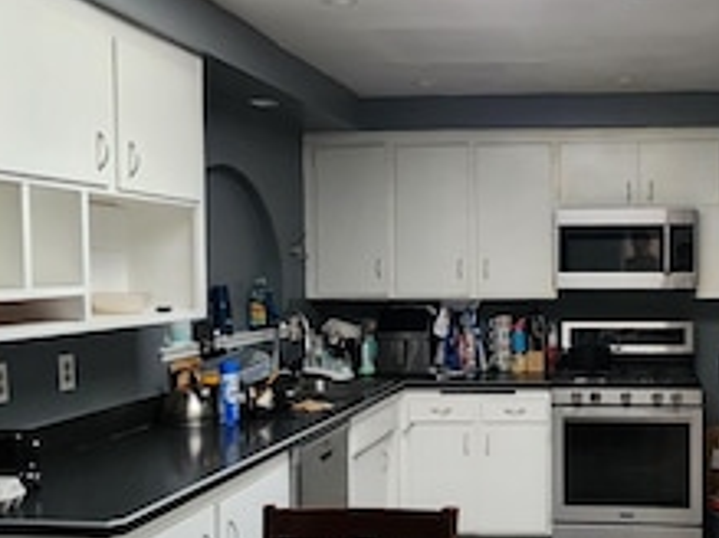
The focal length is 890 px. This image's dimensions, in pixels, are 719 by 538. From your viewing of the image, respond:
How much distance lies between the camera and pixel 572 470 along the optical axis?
432 centimetres

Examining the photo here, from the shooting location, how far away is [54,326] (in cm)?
253

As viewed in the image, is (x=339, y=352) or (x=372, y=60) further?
(x=339, y=352)

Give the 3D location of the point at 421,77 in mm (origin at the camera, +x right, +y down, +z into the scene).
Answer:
(328, -909, 4309)

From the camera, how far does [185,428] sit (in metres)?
3.41

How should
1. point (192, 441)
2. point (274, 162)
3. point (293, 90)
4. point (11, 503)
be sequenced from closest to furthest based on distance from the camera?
point (11, 503), point (192, 441), point (293, 90), point (274, 162)

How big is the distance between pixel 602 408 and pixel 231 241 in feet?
6.42

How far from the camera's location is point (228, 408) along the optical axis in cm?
349

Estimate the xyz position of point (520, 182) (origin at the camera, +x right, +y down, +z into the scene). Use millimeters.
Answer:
(875, -460, 4675)

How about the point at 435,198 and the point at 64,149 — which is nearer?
the point at 64,149

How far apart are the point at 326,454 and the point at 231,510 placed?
846 mm

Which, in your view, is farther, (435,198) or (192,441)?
(435,198)

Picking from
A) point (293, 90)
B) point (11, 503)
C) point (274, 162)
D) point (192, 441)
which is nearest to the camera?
point (11, 503)

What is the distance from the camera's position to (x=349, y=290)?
4951 millimetres

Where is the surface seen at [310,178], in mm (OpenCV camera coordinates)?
(-222, -483, 5021)

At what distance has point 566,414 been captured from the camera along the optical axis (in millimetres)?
4323

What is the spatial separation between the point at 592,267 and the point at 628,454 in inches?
38.6

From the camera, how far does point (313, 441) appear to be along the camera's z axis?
3.38 metres

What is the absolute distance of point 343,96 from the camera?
466cm

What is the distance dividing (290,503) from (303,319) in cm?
182

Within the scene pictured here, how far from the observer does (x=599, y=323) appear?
4770 millimetres

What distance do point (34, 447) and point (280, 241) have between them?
2335mm

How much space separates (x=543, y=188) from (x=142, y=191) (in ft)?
7.73
